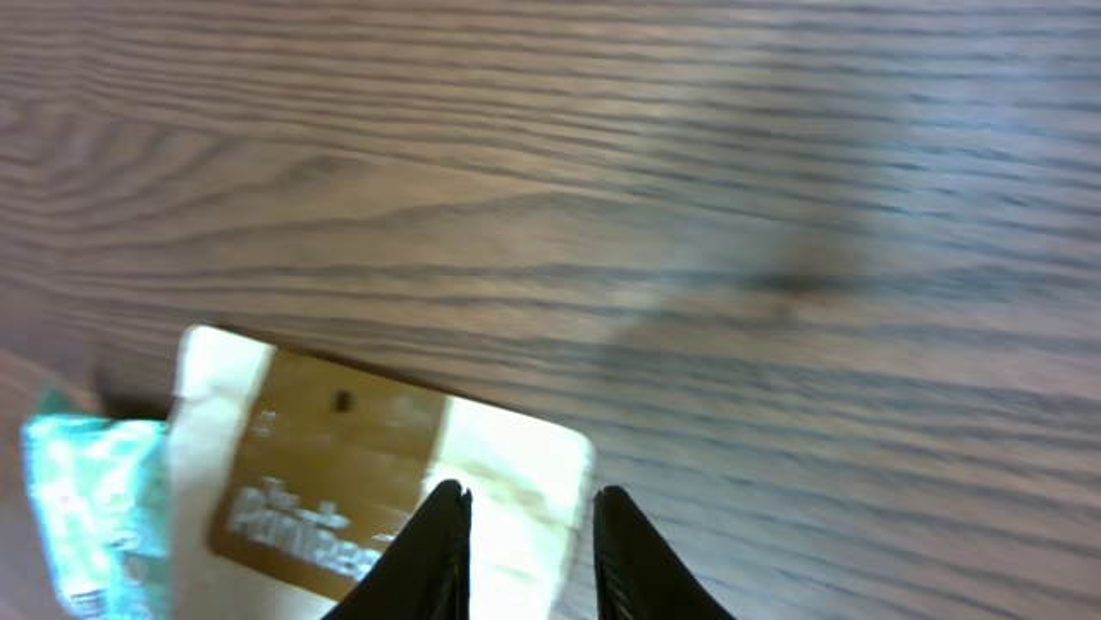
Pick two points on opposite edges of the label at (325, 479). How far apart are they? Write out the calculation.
Real span ≈ 6.6 cm
Opposite edges: (289, 583), (363, 372)
Span in pixels = √((363 − 289)² + (583 − 372)²) = 224 px
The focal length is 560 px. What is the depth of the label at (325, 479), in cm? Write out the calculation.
Distance from the camera = focal length × real span / span in pixels = 560 × 6.6 / 224 = 16.5 cm
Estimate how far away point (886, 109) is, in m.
0.12
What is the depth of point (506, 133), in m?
0.15
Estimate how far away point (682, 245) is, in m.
0.14
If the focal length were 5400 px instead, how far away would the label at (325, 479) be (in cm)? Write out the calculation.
Distance from the camera = focal length × real span / span in pixels = 5400 × 6.6 / 224 = 159.1 cm
